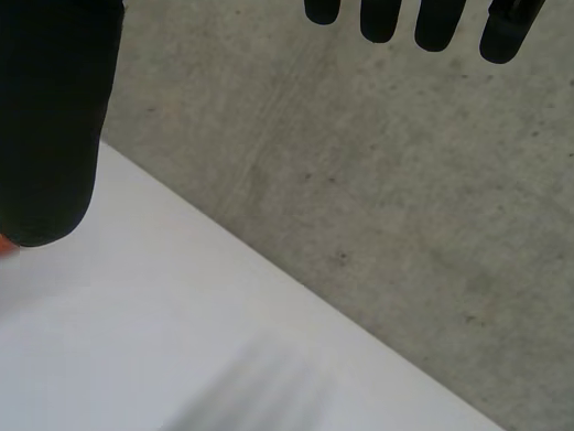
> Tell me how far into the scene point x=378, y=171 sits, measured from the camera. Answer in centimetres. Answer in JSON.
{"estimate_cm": 63.9}
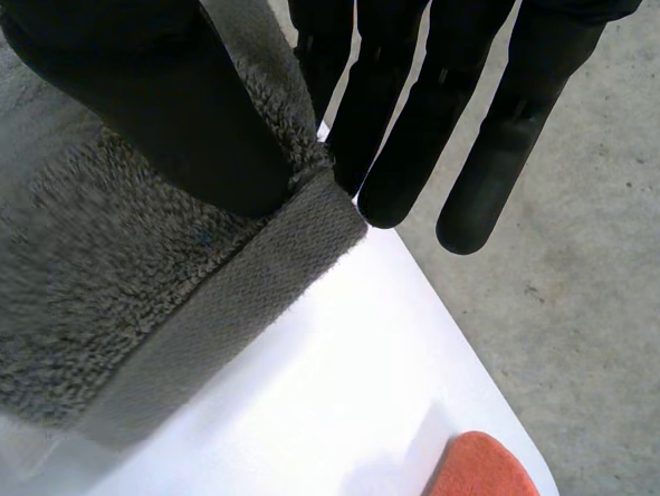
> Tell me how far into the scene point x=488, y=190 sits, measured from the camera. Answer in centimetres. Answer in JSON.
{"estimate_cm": 11.9}
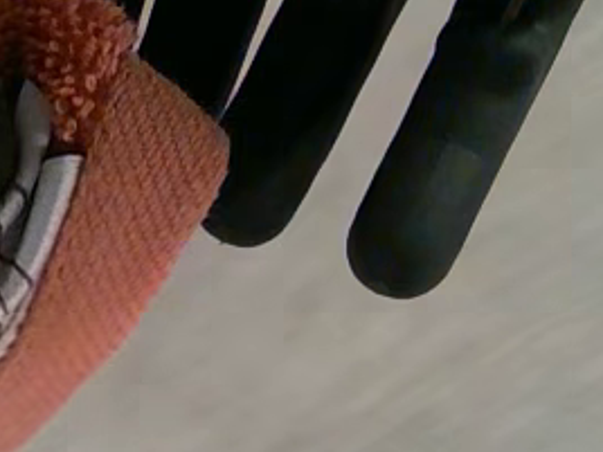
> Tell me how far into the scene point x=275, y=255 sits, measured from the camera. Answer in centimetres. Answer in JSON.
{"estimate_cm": 55.6}
